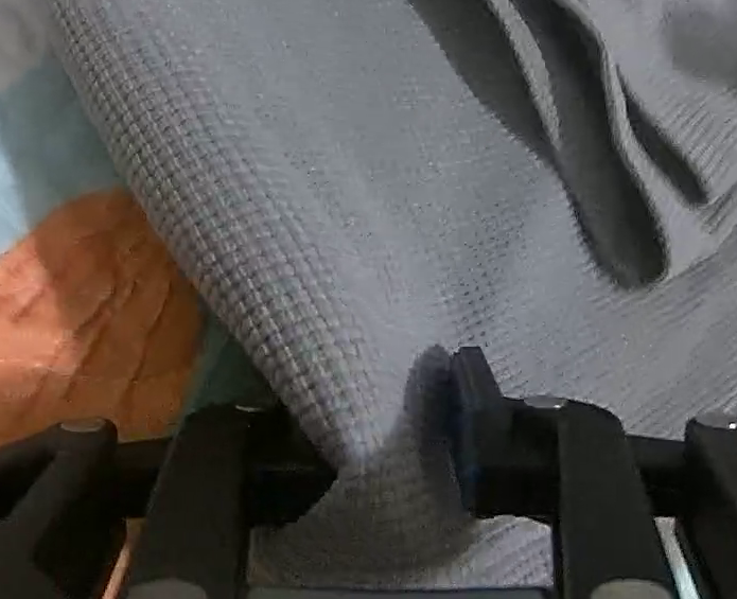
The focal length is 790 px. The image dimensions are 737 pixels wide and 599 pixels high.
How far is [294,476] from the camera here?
101 millimetres

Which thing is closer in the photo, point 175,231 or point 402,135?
point 175,231

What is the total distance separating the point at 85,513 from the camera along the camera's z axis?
0.273 feet

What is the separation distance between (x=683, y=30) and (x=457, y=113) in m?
0.091

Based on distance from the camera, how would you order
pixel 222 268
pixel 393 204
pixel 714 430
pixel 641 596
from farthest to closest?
pixel 393 204, pixel 222 268, pixel 714 430, pixel 641 596

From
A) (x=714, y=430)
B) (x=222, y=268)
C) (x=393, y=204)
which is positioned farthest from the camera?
(x=393, y=204)

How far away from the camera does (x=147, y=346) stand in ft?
0.501

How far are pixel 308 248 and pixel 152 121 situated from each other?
0.035 meters

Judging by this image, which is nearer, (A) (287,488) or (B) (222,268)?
(A) (287,488)

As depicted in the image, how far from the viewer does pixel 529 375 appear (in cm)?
17.1

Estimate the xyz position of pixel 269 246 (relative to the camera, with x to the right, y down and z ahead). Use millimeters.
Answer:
(-16, -8, 127)

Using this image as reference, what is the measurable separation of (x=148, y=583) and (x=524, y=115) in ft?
0.514

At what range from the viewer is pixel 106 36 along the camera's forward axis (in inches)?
5.25

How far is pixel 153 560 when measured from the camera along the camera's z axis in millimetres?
71

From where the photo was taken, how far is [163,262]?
0.159 m

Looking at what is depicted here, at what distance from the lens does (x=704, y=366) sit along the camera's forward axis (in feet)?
0.612

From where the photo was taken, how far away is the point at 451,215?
0.176 meters

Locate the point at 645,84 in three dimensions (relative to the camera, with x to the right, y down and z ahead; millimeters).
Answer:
(75, -57, 201)

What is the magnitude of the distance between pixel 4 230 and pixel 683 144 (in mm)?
167

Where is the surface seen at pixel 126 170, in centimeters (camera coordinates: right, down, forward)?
(-4.2, -2.2, 13.3)

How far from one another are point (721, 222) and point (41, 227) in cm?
16.8

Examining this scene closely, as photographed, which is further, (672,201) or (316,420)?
(672,201)

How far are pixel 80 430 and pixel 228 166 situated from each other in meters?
0.054
